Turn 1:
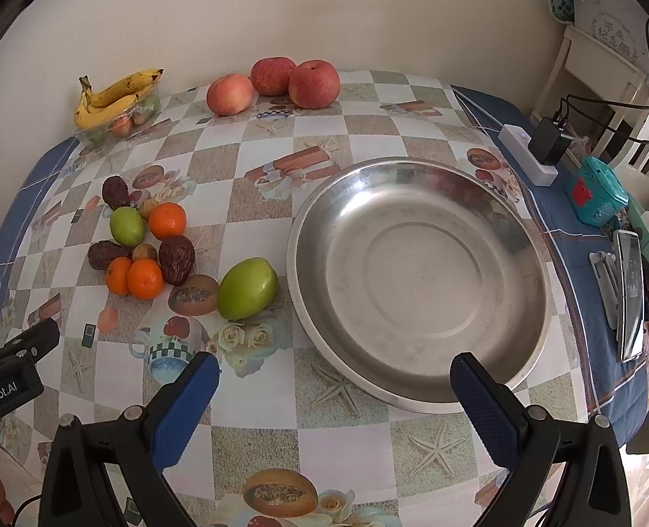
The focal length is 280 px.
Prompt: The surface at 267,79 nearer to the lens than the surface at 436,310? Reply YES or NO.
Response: NO

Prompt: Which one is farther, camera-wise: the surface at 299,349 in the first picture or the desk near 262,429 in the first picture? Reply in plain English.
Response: Measured from the camera, the farther of the surface at 299,349 in the first picture and the desk near 262,429 in the first picture is the surface at 299,349 in the first picture.

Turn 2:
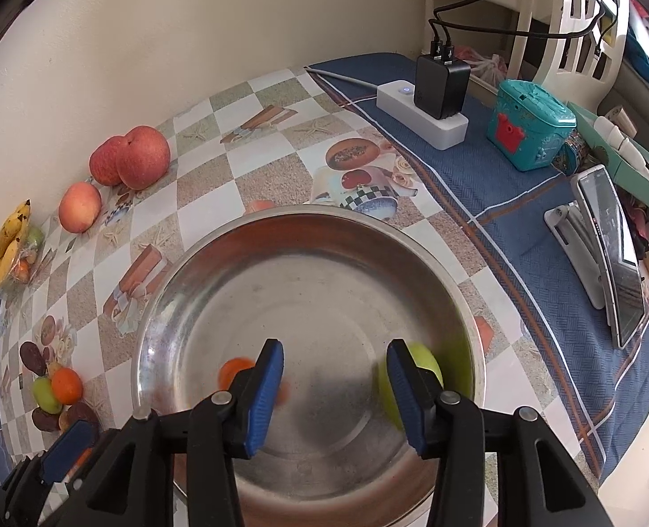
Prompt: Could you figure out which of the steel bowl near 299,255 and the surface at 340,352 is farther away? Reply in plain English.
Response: Of the steel bowl near 299,255 and the surface at 340,352, the more remote from the camera is the steel bowl near 299,255.

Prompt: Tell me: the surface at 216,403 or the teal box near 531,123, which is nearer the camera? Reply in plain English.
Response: Out of the surface at 216,403 and the teal box near 531,123, closest to the camera is the surface at 216,403.

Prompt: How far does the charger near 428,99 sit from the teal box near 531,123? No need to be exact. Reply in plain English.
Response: The direct distance between the teal box near 531,123 and the charger near 428,99 works out to 11cm.

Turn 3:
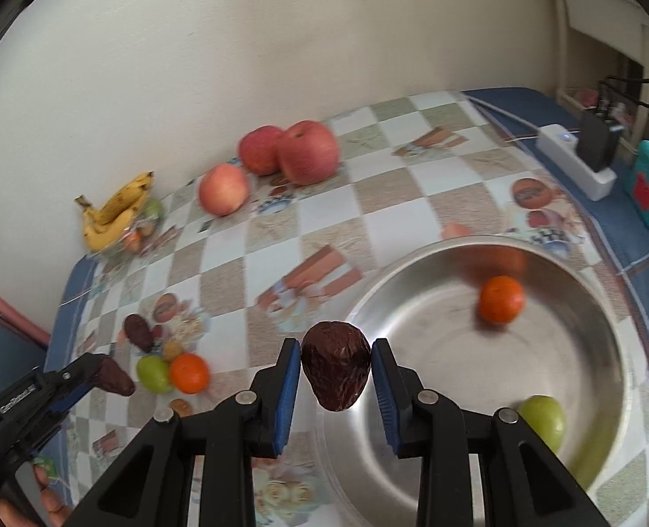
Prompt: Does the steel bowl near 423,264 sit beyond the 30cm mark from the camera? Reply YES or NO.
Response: NO

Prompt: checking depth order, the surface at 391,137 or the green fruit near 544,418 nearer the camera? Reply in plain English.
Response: The nearer to the camera, of the surface at 391,137 and the green fruit near 544,418, is the green fruit near 544,418.

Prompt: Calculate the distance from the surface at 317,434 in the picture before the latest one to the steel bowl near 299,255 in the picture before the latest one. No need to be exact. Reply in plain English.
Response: The real-world distance between the surface at 317,434 in the picture before the latest one and the steel bowl near 299,255 in the picture before the latest one is approximately 13cm.

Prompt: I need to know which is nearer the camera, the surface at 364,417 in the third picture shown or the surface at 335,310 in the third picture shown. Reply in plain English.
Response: From the camera's viewpoint, the closer of the surface at 364,417 in the third picture shown and the surface at 335,310 in the third picture shown is the surface at 364,417 in the third picture shown.

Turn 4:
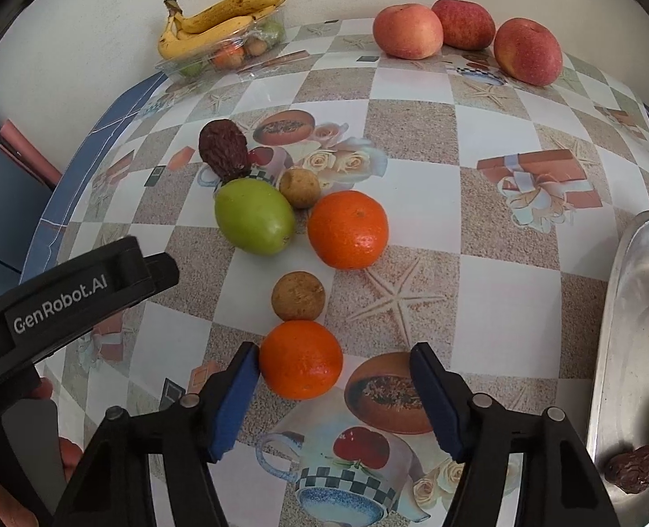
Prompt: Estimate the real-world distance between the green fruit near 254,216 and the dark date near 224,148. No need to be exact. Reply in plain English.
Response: distance from the green fruit near 254,216 to the dark date near 224,148 is roughly 8cm

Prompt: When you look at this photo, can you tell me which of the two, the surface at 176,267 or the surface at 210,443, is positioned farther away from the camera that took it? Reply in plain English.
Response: Measured from the camera, the farther of the surface at 176,267 and the surface at 210,443 is the surface at 176,267.

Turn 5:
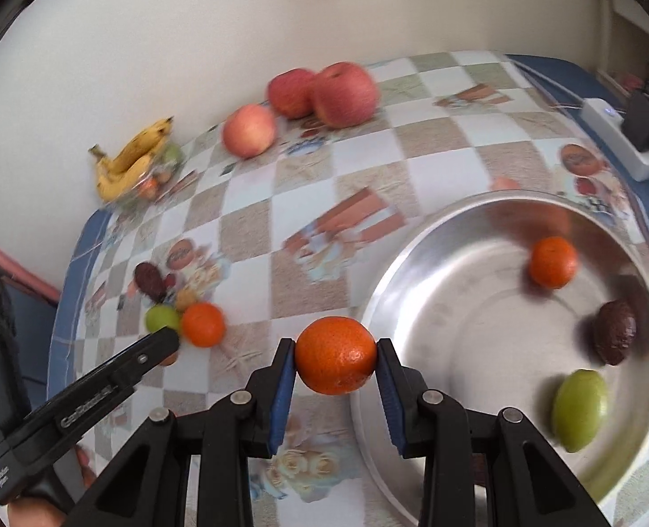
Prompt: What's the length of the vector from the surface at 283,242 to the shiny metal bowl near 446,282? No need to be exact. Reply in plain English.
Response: The 3D distance between the surface at 283,242 and the shiny metal bowl near 446,282 comes to 14cm.

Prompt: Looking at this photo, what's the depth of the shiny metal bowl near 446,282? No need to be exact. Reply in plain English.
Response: In camera coordinates, the shiny metal bowl near 446,282 has a depth of 17cm.

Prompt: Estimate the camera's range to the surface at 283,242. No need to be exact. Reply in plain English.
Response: The range from the camera to the surface at 283,242 is 24cm.

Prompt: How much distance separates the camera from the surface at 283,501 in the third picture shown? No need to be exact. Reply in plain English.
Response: The camera depth at the surface at 283,501 in the third picture shown is 15cm.

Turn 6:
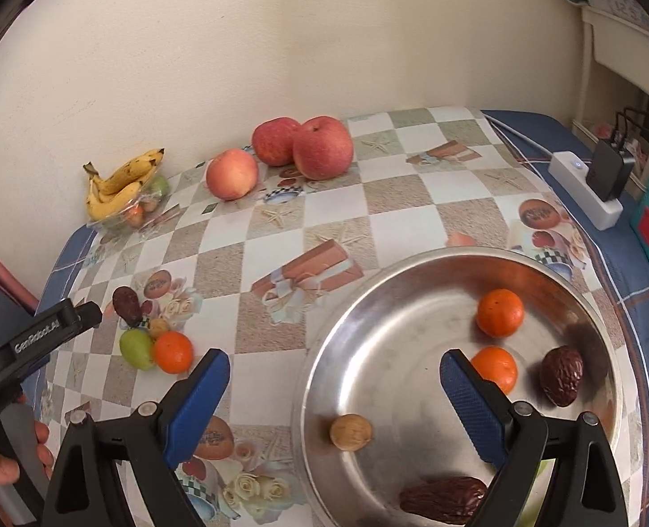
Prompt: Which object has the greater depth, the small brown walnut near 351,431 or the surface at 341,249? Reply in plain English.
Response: When the small brown walnut near 351,431 and the surface at 341,249 are compared by camera distance, the farther is the surface at 341,249.

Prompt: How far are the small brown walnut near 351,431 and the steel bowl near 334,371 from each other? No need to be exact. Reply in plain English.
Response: The segment joining the small brown walnut near 351,431 and the steel bowl near 334,371 has a length of 4cm.

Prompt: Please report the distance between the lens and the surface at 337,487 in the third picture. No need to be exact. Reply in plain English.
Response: Along the camera's viewing axis, the surface at 337,487 in the third picture is 12cm out.

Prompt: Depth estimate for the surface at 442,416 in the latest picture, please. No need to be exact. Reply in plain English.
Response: In camera coordinates, the surface at 442,416 in the latest picture has a depth of 15cm.

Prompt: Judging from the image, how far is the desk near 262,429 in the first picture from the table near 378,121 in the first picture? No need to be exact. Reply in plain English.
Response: Taking depth into account, the desk near 262,429 in the first picture and the table near 378,121 in the first picture are 37cm apart.

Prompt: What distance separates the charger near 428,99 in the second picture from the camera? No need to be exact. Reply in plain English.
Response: Judging by eye, the charger near 428,99 in the second picture is 23cm from the camera.

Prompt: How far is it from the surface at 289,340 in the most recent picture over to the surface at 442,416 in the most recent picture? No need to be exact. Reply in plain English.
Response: The surface at 289,340 in the most recent picture and the surface at 442,416 in the most recent picture sit about 13cm from each other.

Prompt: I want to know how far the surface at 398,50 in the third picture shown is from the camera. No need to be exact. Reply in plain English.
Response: The depth of the surface at 398,50 in the third picture shown is 32cm.

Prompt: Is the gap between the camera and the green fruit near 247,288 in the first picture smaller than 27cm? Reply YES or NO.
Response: YES

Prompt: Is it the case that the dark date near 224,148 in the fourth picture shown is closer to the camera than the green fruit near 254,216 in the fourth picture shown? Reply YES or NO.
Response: NO

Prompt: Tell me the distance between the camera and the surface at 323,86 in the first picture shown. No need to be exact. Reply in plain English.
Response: The z-distance from the camera to the surface at 323,86 in the first picture shown is 32cm.

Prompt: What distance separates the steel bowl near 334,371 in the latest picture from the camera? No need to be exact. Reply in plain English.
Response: The picture puts the steel bowl near 334,371 in the latest picture at a depth of 17cm.

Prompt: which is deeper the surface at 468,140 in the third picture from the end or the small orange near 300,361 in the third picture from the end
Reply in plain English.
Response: Of the two, the surface at 468,140 in the third picture from the end and the small orange near 300,361 in the third picture from the end, the farther is the surface at 468,140 in the third picture from the end.

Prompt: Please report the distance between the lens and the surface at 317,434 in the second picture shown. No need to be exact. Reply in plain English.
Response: Measured from the camera, the surface at 317,434 in the second picture shown is 15cm away.

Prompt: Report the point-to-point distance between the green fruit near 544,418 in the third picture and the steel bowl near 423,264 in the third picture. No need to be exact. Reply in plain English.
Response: Taking depth into account, the green fruit near 544,418 in the third picture and the steel bowl near 423,264 in the third picture are 14cm apart.

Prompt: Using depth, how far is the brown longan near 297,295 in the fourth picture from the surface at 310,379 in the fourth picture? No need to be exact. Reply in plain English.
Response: The Euclidean distance from the brown longan near 297,295 in the fourth picture to the surface at 310,379 in the fourth picture measures 4cm.

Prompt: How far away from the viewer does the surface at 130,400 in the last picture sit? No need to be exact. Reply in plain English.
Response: The camera is separated from the surface at 130,400 in the last picture by 21cm.

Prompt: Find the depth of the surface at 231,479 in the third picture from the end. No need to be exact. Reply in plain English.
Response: The range from the camera to the surface at 231,479 in the third picture from the end is 11cm.

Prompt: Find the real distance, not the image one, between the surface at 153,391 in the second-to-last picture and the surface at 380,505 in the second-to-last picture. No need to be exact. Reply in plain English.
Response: The straight-line distance between the surface at 153,391 in the second-to-last picture and the surface at 380,505 in the second-to-last picture is 24cm.

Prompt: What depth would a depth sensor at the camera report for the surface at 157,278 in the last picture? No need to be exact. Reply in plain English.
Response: The surface at 157,278 in the last picture appears at a camera distance of 30cm.

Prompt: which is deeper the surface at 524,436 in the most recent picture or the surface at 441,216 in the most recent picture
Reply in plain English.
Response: Depth comparison of the surface at 524,436 in the most recent picture and the surface at 441,216 in the most recent picture: the farther is the surface at 441,216 in the most recent picture.

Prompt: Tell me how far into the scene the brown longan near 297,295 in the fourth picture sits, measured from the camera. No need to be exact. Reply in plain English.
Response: From the lens, the brown longan near 297,295 in the fourth picture is about 12cm away.

